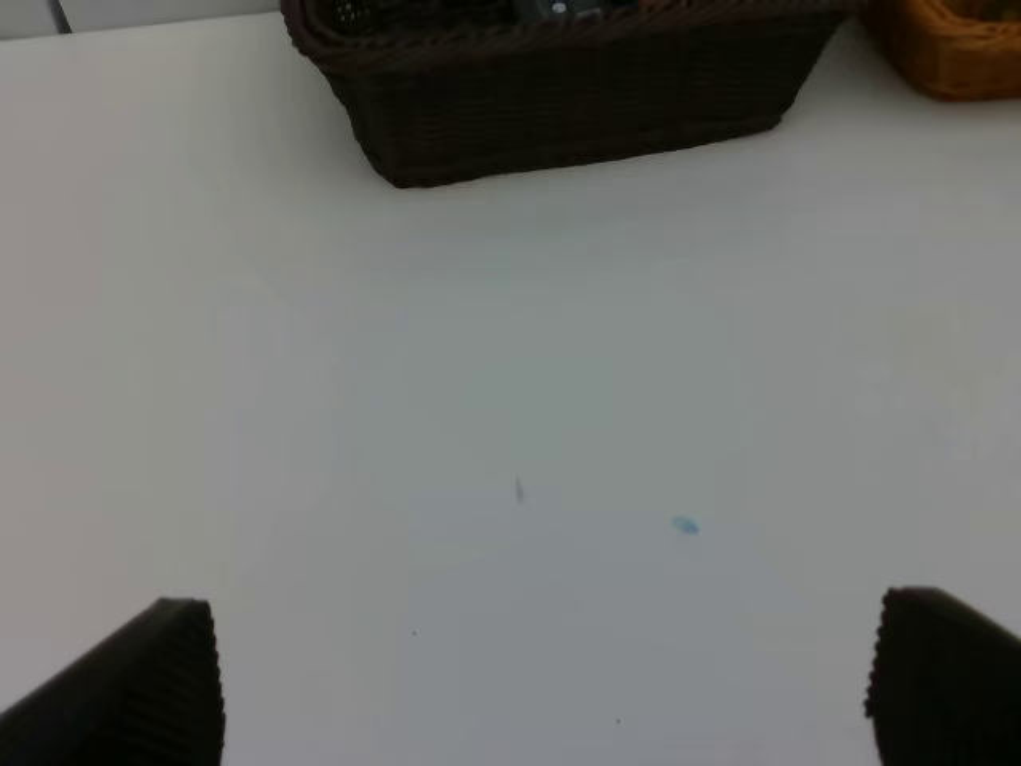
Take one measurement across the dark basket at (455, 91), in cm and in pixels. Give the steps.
True span ≈ 26.0 cm
Opposite edges: (335, 93), (796, 93)
Span in pixels = 796 - 335 = 461 px
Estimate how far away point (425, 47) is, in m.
0.458
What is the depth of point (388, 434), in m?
0.457
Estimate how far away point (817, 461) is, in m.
0.447
